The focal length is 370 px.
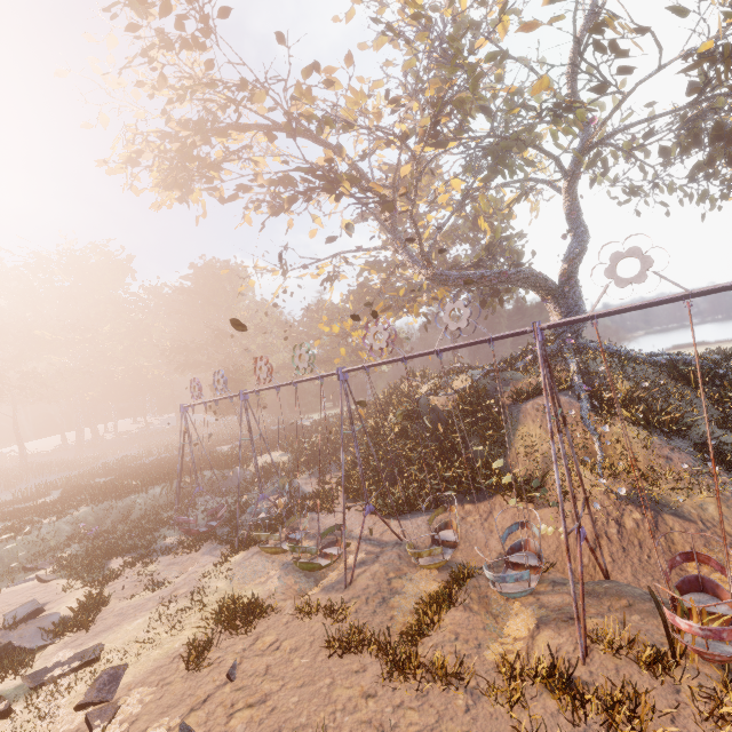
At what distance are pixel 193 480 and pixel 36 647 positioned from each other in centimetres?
1716

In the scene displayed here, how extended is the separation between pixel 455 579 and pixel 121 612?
1040 cm

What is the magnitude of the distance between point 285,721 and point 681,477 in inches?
487

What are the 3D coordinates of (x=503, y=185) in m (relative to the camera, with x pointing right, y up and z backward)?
(9.39, 12.27, -24.94)

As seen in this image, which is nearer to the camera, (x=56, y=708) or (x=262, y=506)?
(x=56, y=708)

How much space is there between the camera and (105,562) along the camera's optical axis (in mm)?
16031

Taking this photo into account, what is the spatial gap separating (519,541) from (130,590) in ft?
44.5

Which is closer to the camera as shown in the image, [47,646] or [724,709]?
[724,709]

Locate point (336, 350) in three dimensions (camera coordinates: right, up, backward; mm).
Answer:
(-4789, 2535, -60094)

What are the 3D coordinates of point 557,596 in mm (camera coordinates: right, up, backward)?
(4531, -5451, -8656)

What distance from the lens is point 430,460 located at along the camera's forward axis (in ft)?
53.0

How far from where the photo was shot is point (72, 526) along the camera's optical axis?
69.7ft

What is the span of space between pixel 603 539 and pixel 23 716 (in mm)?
14660

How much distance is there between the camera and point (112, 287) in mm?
66500

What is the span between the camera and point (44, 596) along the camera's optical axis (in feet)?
45.1

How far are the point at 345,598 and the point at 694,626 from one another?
7384mm

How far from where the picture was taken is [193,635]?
925cm

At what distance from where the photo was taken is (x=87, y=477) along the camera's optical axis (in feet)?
125

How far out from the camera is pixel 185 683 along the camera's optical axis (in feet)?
26.1

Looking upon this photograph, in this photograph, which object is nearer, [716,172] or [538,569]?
[538,569]

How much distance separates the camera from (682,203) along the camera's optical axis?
26250 mm

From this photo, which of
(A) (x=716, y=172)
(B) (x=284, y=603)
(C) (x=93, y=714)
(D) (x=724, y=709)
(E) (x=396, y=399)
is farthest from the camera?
(A) (x=716, y=172)

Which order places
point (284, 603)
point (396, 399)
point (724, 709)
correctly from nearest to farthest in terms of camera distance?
point (724, 709), point (284, 603), point (396, 399)
